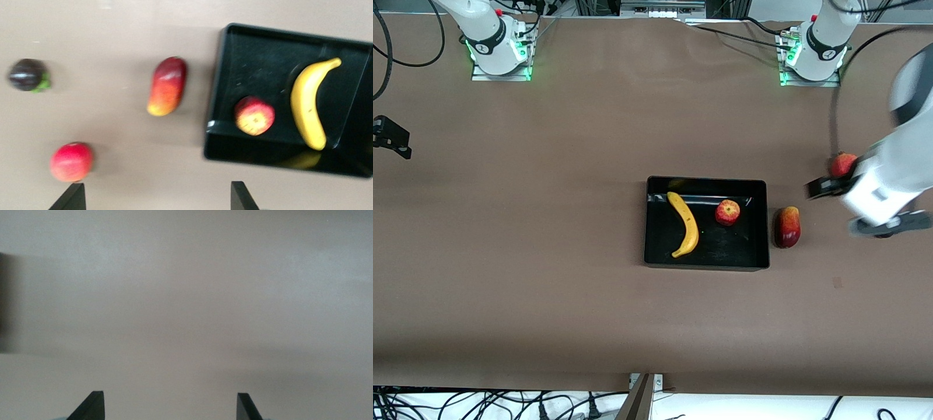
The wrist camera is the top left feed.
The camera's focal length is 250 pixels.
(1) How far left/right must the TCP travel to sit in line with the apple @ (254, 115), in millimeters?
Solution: Something like 156mm right.
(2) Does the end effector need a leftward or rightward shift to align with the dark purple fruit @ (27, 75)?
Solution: Hmm, left.
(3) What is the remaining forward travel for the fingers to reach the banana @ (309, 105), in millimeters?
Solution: About 316mm along the axis.
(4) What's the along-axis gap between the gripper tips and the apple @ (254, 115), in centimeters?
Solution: 29.3cm from the fingertips.
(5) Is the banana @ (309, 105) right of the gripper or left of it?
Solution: Going by the photo, right.
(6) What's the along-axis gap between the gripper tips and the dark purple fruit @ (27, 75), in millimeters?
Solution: About 296mm along the axis.
